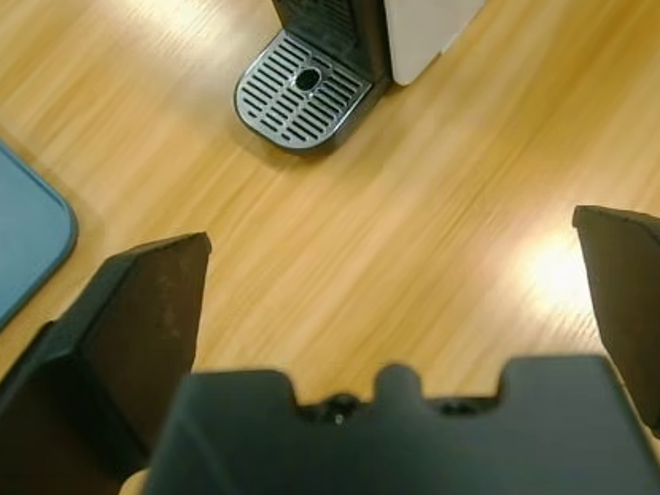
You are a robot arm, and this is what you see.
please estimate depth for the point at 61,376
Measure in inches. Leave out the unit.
3.1
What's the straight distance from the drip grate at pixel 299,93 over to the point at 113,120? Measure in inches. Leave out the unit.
6.1
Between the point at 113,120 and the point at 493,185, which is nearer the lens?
point at 493,185
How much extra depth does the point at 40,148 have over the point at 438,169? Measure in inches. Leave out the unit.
2.7
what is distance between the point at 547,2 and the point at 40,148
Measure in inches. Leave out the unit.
16.1
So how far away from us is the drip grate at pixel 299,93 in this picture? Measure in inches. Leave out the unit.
13.5
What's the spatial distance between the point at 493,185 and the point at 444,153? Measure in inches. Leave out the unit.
1.7
